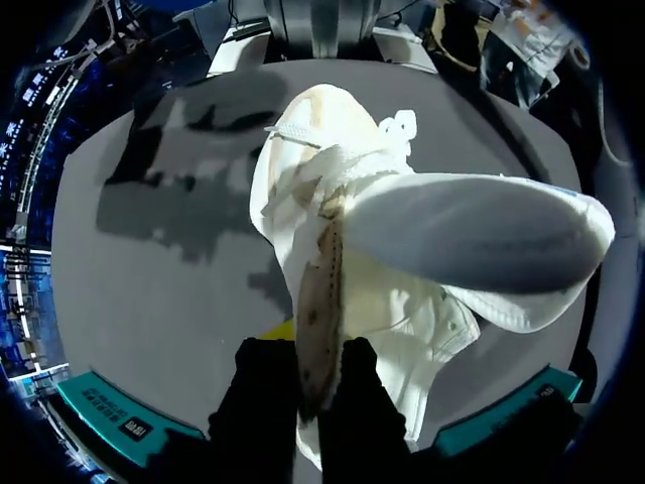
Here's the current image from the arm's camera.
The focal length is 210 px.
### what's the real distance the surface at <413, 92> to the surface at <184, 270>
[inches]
about 16.2 inches

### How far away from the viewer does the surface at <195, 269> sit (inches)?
about 9.1 inches

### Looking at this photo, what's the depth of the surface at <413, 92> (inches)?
about 9.6 inches

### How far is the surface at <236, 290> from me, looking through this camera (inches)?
about 8.9 inches

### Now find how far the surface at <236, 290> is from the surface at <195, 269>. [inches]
about 2.4 inches

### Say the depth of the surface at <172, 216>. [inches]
about 9.3 inches

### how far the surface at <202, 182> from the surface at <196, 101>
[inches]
about 6.4 inches

